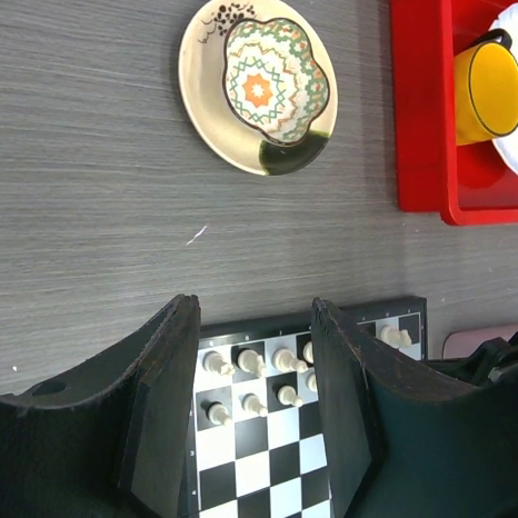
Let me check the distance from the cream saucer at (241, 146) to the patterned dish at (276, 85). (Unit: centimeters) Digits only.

6.3

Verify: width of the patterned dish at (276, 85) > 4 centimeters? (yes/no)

yes

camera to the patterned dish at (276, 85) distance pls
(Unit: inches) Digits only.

14.7

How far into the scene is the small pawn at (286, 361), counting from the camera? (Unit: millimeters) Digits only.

373

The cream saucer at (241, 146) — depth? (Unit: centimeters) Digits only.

36.3

